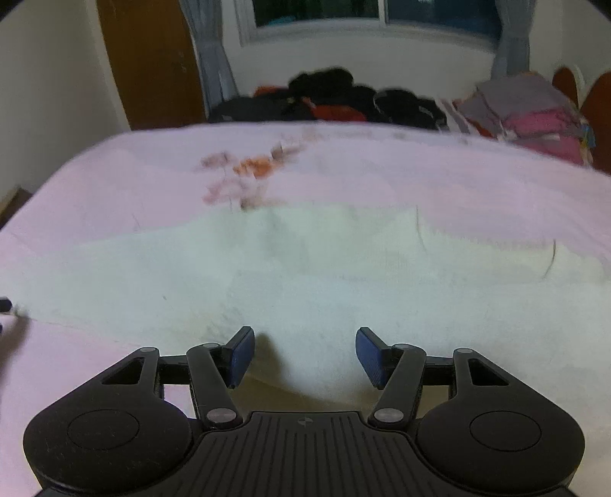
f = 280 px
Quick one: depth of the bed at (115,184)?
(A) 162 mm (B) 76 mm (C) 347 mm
C
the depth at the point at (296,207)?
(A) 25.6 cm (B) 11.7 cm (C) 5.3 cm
A
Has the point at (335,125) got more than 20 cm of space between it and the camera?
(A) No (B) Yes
B
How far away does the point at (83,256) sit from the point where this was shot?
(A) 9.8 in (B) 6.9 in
A
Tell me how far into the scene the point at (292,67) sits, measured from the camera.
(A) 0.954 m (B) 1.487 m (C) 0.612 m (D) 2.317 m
B
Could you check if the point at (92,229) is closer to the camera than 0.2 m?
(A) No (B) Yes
A
